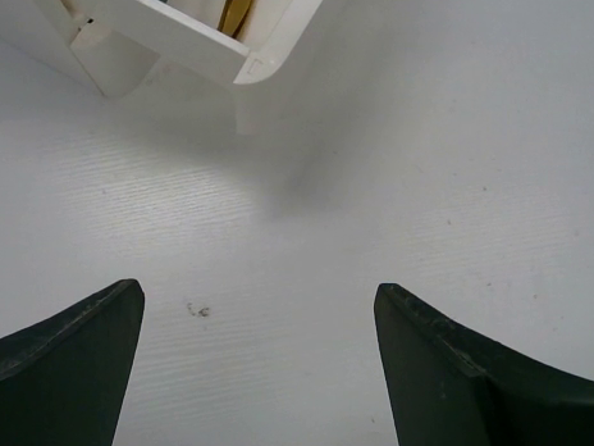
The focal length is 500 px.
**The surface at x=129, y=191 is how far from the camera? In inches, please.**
Approx. 14.7 inches

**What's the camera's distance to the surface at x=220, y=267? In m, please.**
Approx. 0.367 meters

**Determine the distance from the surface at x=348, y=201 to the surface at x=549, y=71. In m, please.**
Approx. 0.195 meters

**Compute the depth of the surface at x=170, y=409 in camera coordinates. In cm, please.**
Approx. 34.6 centimeters

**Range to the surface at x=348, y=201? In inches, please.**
Approx. 15.0 inches

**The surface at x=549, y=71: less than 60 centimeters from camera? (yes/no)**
Yes

